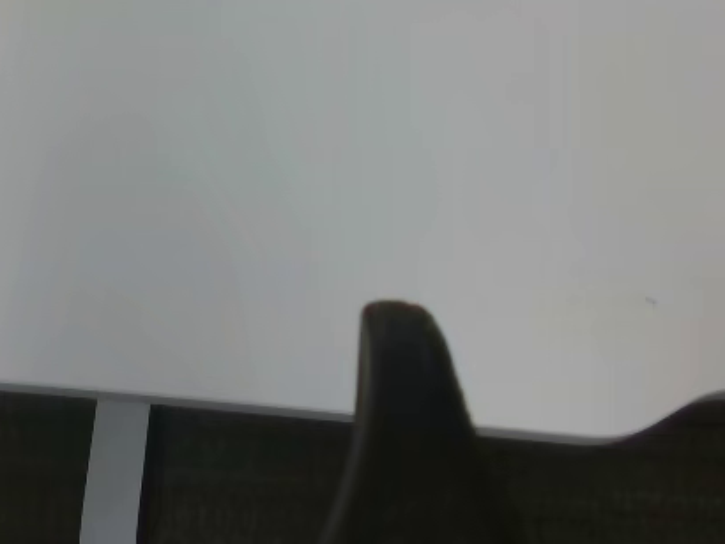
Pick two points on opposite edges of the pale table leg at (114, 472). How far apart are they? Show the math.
Physical size ≈ 5.7 cm
Edge pixels: (89, 470), (141, 476)
Apparent size = √((141 − 89)² + (476 − 470)²) = 52 px
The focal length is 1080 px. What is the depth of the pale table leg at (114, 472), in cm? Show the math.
Distance from the camera = focal length × physical size / apparent size = 1080 × 5.7 / 52 = 118.4 cm
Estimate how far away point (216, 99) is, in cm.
52.5
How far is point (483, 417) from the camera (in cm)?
45.7
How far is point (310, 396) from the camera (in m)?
0.461
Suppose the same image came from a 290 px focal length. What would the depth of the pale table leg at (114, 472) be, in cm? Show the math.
Distance from the camera = focal length × physical size / apparent size = 290 × 5.7 / 52 = 31.8 cm
